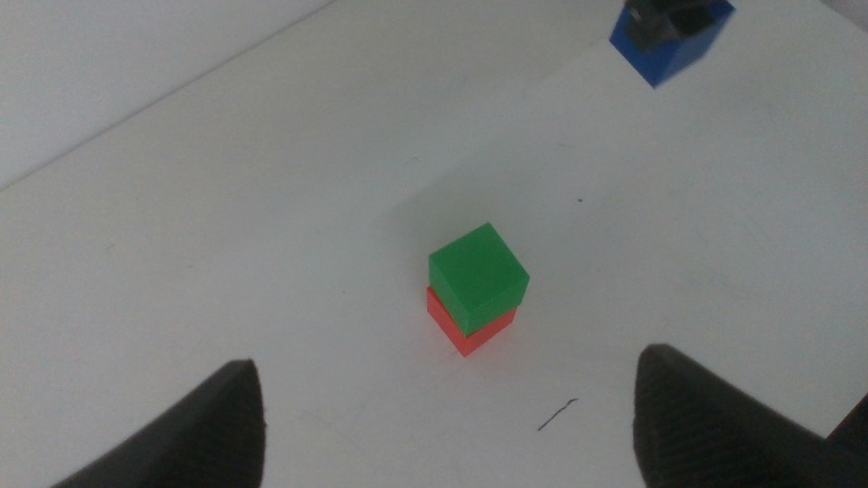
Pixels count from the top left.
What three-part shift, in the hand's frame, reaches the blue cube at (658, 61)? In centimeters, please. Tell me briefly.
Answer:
13.1 cm to the right, 4.2 cm up and 28.2 cm forward.
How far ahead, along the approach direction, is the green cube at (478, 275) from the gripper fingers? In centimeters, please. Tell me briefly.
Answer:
26.4 cm.
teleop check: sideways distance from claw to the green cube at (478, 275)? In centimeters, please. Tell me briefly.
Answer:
2.5 cm to the right, approximately.
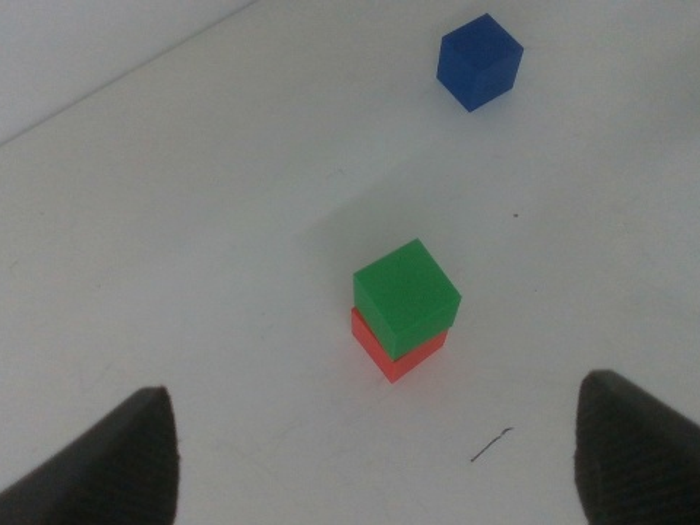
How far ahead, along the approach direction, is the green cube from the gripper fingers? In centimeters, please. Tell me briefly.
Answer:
26.6 cm.
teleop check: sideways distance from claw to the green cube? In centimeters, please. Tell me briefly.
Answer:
2.5 cm to the right, approximately.
